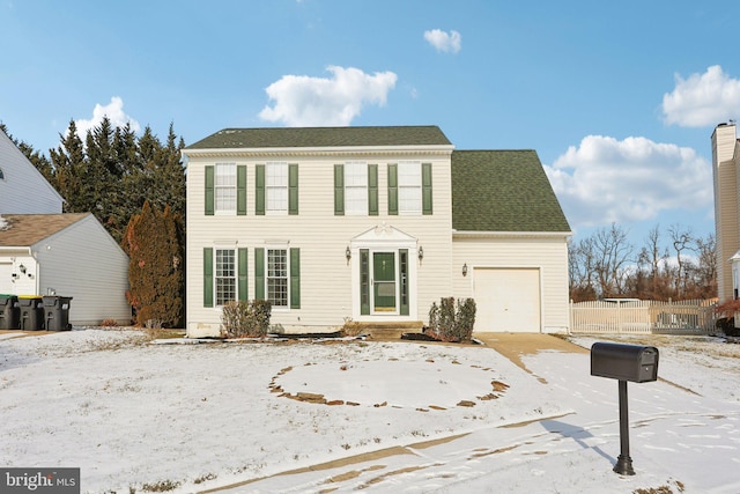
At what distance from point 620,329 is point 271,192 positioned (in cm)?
1368

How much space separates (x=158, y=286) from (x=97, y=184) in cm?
1621

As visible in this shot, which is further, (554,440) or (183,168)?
(183,168)

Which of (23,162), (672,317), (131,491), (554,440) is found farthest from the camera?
(23,162)

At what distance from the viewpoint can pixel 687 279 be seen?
44.0 m

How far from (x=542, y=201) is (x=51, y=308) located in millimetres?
16779

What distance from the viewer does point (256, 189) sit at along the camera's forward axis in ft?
55.5

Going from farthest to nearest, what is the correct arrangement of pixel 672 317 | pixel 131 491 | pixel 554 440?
pixel 672 317, pixel 554 440, pixel 131 491

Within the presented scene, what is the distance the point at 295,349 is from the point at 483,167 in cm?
1165

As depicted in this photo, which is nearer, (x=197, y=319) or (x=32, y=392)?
(x=32, y=392)

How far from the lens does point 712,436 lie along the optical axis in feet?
20.0

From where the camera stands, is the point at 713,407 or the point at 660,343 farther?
the point at 660,343

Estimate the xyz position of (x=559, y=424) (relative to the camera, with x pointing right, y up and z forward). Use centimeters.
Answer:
(236, -221, 665)

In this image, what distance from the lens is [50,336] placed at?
15.3 m

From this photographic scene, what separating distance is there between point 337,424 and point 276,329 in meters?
10.4

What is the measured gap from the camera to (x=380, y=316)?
1625cm

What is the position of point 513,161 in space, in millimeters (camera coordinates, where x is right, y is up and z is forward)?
(5611, 3335, 20750)

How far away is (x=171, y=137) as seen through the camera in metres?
37.9

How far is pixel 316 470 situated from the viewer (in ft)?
16.3

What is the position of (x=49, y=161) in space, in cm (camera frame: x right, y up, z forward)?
(-2351, 627, 3900)

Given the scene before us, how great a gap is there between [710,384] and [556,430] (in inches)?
199

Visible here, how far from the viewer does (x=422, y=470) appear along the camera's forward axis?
4.89 meters

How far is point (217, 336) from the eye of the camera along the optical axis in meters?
16.4
